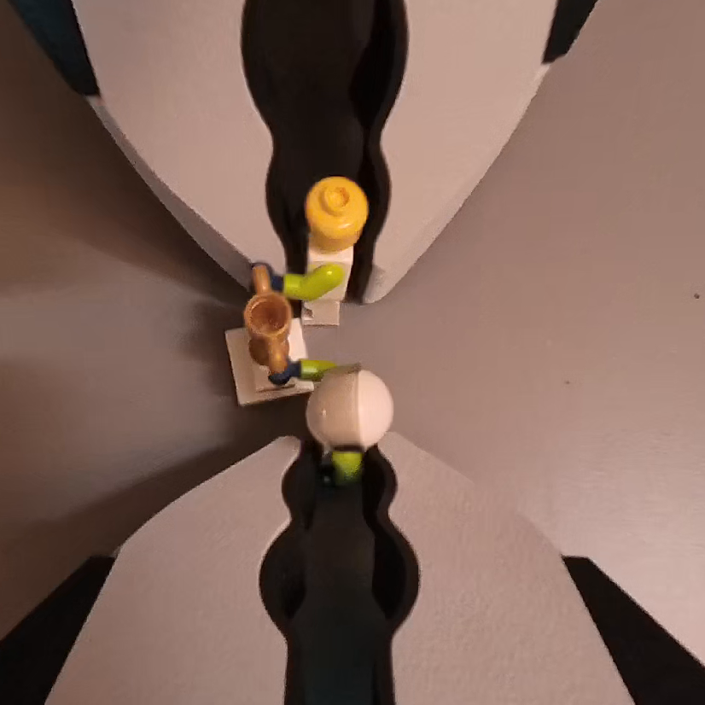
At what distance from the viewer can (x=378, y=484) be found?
11.9cm

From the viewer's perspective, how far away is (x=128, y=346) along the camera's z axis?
0.15 m

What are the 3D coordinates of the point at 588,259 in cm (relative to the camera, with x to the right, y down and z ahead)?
(5.2, -1.8, 15.8)

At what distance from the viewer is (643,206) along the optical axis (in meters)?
0.16

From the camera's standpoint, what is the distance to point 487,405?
5.90 inches

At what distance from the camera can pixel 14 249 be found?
0.16m

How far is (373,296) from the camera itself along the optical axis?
0.15m

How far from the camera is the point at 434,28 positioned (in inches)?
4.17

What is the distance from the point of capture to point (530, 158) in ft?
0.54

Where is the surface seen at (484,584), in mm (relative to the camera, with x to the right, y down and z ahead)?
(18, 31, 86)

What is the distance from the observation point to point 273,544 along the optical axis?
9.4 cm

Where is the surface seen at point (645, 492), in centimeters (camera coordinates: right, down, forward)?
(6.3, 3.2, 14.6)
